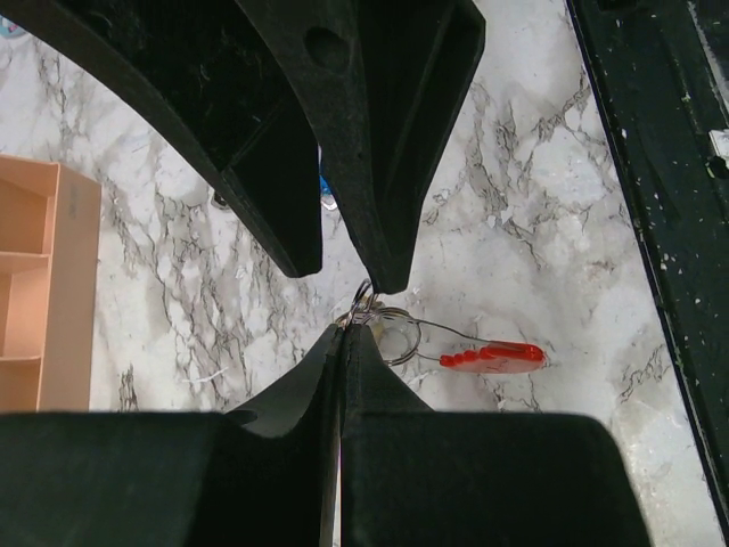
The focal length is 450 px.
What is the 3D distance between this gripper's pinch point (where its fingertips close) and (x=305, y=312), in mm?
178

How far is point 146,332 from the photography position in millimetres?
356

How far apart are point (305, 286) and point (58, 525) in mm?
300

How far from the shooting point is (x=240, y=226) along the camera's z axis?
13.99 inches

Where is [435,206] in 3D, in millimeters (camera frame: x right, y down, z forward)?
(47, -51, 315)

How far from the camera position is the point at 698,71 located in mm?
288

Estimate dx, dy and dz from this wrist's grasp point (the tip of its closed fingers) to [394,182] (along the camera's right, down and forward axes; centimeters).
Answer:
(1.4, -4.5, -2.8)

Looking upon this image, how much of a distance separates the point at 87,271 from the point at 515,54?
38.5 centimetres

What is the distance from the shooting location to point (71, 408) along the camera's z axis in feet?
1.111

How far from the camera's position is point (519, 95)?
0.318m

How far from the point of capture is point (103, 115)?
428mm

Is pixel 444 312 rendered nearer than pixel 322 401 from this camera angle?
No

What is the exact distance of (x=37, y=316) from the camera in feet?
1.176

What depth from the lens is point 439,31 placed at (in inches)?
4.17

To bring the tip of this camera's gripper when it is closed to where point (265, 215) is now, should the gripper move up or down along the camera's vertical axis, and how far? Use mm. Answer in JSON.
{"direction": "up", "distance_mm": 37}

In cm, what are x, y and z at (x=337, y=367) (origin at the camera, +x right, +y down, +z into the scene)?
(-0.7, 2.1, 10.6)

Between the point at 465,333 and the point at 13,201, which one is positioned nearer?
the point at 465,333

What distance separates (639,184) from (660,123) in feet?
0.145

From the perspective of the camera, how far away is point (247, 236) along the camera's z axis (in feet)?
1.152

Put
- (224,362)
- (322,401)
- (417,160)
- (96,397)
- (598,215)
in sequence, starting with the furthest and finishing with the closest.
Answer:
(96,397), (224,362), (598,215), (417,160), (322,401)

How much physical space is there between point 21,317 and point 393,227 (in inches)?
14.88

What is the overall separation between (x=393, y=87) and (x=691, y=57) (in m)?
0.291

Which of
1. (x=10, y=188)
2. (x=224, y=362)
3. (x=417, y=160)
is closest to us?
(x=417, y=160)

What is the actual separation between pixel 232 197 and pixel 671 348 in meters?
0.259

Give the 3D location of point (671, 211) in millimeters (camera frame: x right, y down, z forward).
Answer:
(188, -42, 274)

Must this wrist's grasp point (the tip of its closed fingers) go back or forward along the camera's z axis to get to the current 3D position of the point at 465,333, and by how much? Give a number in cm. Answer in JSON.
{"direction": "forward", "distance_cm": 14.1}
